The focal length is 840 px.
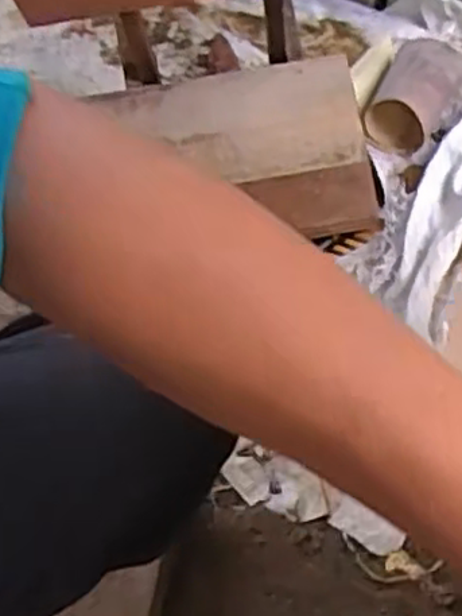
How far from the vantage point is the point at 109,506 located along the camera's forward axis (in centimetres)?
52.4

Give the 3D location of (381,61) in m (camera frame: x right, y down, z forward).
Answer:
(0.218, -0.351, 1.205)

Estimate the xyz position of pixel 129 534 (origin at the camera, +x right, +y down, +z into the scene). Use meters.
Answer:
(-0.062, 0.143, 0.529)

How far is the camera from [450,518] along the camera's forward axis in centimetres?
21.7

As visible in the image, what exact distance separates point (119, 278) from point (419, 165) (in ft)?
3.14

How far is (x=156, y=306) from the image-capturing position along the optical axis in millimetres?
249

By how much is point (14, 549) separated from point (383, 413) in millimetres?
357

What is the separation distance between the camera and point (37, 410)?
502mm

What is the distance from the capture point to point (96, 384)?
50.5cm

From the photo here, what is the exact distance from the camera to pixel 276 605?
818 millimetres

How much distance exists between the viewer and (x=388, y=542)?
82.6cm

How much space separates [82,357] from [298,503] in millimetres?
424

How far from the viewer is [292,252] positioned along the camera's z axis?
0.857 feet

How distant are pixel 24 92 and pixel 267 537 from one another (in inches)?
25.88

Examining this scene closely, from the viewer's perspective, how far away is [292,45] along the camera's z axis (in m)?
1.16

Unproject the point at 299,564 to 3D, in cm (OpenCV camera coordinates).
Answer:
(7.0, 26.0, 83.4)
